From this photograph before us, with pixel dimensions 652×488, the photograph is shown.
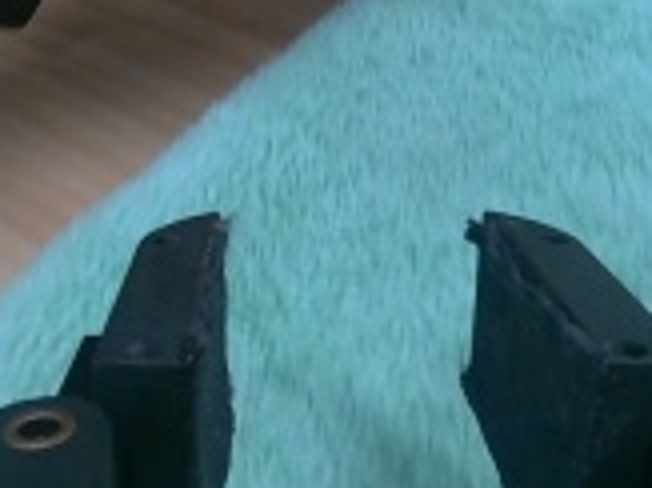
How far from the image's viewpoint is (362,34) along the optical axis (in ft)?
0.640

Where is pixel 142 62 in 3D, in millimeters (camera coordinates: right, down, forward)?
(-47, -46, 217)

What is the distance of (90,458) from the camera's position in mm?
64

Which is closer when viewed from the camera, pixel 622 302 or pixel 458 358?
pixel 622 302

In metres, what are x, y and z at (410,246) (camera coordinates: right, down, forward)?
(0.015, 0.000, 0.162)

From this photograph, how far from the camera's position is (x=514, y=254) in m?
0.094

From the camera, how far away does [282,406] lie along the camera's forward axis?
0.144 meters

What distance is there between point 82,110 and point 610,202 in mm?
123

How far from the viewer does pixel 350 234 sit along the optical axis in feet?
0.540

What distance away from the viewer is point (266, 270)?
161 mm

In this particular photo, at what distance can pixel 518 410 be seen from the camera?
9.1 centimetres

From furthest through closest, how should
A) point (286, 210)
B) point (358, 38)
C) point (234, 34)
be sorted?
point (234, 34) > point (358, 38) > point (286, 210)

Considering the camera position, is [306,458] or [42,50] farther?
[42,50]

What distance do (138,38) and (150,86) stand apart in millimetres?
20

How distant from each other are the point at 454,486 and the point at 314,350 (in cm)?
3.2

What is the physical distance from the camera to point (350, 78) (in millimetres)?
188

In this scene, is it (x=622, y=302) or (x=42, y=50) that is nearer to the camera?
(x=622, y=302)

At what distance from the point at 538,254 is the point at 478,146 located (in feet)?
0.283

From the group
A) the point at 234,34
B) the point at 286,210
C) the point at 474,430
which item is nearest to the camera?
the point at 474,430

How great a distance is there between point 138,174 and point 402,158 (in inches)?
2.34

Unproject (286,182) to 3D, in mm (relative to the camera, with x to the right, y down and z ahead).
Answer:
(-8, -12, 173)

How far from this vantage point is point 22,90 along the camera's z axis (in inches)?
8.52

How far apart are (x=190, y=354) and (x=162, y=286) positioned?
0.015 metres
